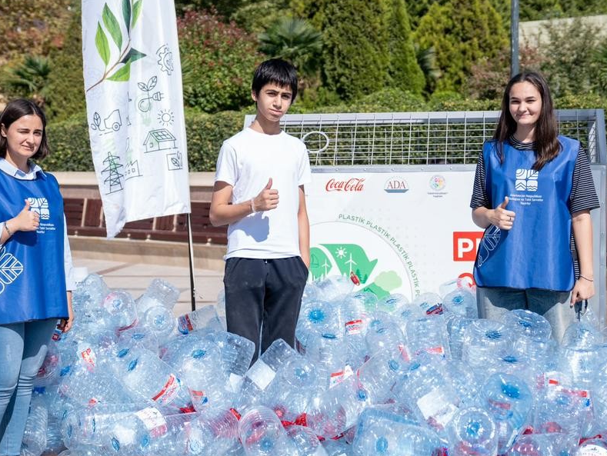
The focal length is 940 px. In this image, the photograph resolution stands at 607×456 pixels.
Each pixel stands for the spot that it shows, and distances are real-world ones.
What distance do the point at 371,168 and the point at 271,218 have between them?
3.17 metres

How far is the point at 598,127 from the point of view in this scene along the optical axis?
6681 mm

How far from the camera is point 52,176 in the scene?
4.37 meters

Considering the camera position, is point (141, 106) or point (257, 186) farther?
point (141, 106)

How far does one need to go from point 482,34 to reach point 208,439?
2382cm

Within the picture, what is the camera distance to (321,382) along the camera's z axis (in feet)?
13.2

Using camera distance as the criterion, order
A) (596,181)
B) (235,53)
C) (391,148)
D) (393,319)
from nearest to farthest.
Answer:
(393,319), (596,181), (391,148), (235,53)

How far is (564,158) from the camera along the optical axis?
407 cm

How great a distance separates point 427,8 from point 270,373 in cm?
3170

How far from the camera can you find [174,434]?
398 cm

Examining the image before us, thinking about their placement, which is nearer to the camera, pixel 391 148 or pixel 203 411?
pixel 203 411

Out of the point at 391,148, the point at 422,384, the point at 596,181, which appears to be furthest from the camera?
the point at 391,148

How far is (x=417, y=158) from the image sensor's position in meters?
8.36

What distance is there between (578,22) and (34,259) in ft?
65.9

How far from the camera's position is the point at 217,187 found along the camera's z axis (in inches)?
167

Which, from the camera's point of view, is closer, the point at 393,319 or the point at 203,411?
the point at 203,411

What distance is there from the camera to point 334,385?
13.2 feet

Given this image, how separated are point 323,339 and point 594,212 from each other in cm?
277

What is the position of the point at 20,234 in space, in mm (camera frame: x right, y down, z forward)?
(-1230, 29, 4112)

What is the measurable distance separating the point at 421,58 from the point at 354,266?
19304 millimetres

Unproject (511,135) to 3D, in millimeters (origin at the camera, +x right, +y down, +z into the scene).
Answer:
(941, -416, 4186)

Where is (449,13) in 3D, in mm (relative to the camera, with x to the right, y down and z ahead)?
(4249, -6235, 26829)

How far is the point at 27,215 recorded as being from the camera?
3.95 m
